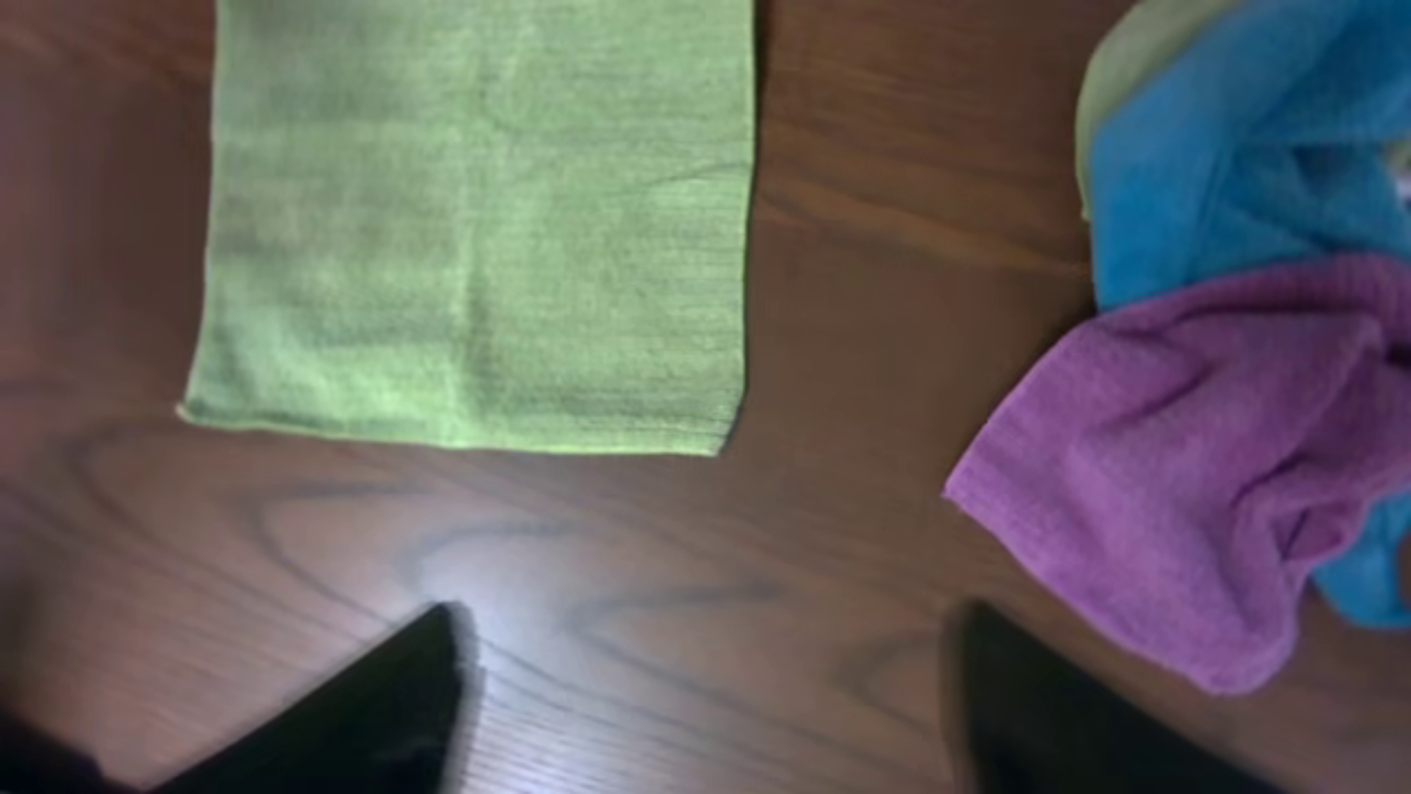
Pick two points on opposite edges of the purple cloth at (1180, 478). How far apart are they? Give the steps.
Actual span ≈ 18.3 cm
Edge pixels: (1085, 614), (1338, 255)
Span in pixels = sqrt((1338 - 1085)^2 + (614 - 255)^2) = 439 px
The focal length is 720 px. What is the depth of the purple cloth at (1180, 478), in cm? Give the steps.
Depth = focal length * actual span / span in pixels = 720 * 18.3 / 439 = 30.0 cm
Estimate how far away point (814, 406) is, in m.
0.359
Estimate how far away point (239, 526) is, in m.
0.387
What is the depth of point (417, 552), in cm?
37.6
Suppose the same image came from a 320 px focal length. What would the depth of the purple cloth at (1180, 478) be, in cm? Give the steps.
Depth = focal length * actual span / span in pixels = 320 * 18.3 / 439 = 13.3 cm
